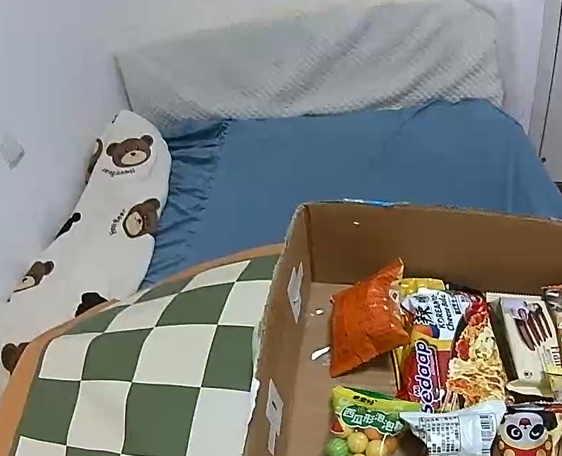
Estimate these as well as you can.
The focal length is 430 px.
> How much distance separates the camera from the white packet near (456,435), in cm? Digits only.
25.9
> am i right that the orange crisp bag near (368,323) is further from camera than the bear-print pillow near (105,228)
No
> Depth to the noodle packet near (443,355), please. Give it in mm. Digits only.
332
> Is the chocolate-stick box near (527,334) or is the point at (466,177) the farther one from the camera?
point at (466,177)
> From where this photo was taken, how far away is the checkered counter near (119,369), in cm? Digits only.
42.0
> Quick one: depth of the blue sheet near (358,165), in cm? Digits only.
131.3
